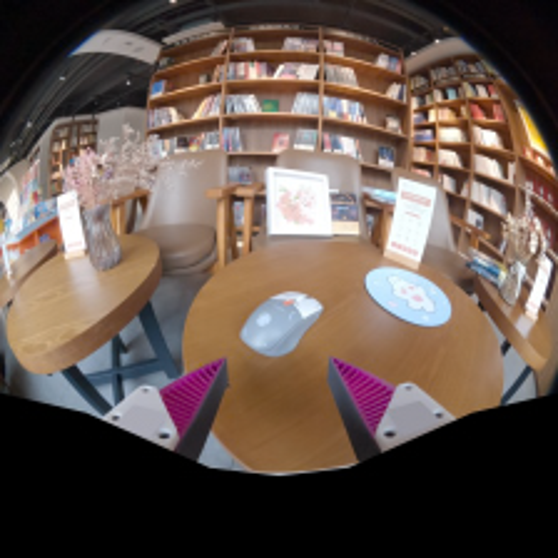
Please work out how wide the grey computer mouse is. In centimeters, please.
6.2 cm
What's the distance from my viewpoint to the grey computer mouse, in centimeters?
25.4 cm
